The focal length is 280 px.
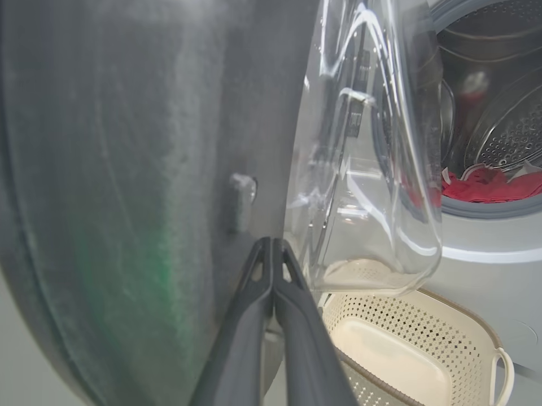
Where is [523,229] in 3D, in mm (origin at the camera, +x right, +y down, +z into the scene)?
(381, 39, 401)

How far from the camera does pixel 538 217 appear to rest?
38.8 cm

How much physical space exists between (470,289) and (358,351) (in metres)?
0.227

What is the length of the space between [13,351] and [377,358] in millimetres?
603

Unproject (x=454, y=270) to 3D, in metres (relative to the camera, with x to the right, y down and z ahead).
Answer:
(0.321, 0.117, 0.469)

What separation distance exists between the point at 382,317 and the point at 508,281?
218 millimetres

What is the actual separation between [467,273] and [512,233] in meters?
0.098

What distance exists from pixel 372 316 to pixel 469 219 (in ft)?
0.824

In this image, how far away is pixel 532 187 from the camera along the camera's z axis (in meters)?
0.381

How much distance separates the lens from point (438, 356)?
18.33 inches

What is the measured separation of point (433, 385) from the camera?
44.3 cm

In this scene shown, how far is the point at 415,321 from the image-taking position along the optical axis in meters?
0.503

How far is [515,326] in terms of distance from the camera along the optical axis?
47.2 cm

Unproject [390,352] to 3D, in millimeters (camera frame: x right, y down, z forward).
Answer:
(218, 272, 483)

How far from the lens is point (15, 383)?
374mm

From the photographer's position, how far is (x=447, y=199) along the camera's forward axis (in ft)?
1.468

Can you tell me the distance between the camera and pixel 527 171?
15.28 inches
